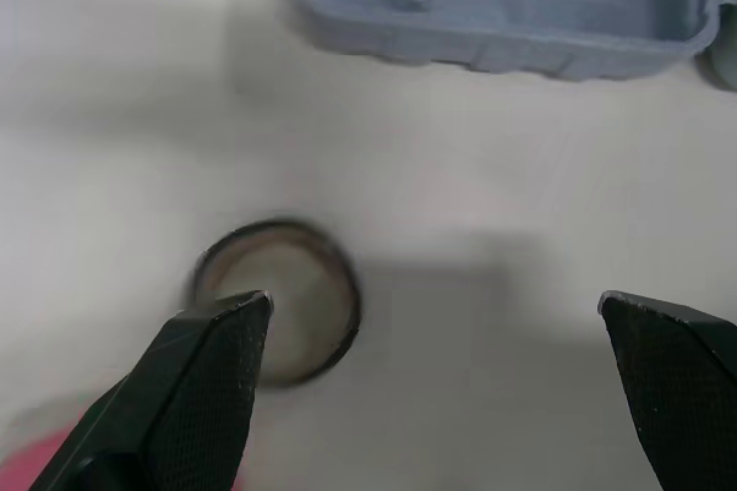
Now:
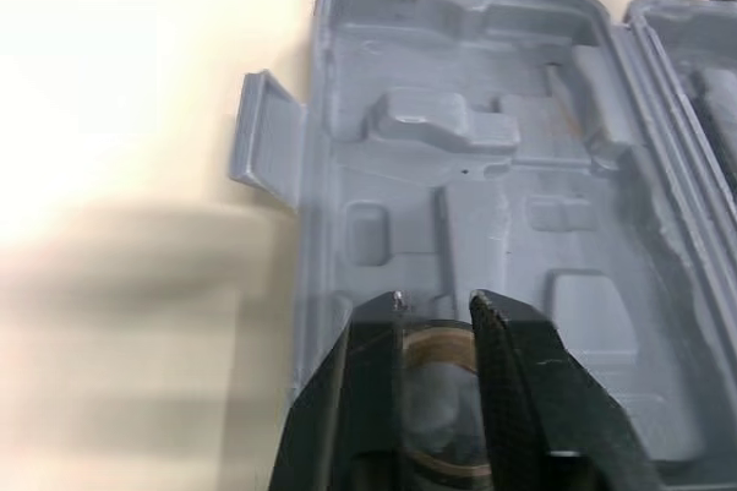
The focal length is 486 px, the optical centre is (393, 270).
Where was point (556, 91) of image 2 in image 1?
out of view
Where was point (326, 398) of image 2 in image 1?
on the gripper
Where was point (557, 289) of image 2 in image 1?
out of view
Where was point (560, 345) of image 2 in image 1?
on the gripper
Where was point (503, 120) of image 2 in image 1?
out of view
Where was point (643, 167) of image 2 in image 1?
out of view
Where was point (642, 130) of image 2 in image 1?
out of view
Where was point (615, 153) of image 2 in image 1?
out of view
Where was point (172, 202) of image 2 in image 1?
out of view
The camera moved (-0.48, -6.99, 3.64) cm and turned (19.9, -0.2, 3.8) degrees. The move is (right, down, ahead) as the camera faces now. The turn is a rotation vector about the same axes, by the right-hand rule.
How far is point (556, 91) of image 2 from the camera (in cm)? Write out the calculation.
In image 1: out of view, so can't triangulate
Depth ≈ 18.8 cm
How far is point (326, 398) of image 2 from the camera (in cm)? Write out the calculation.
In image 1: it moves with the camera, so can't triangulate
Depth ≈ 6.8 cm
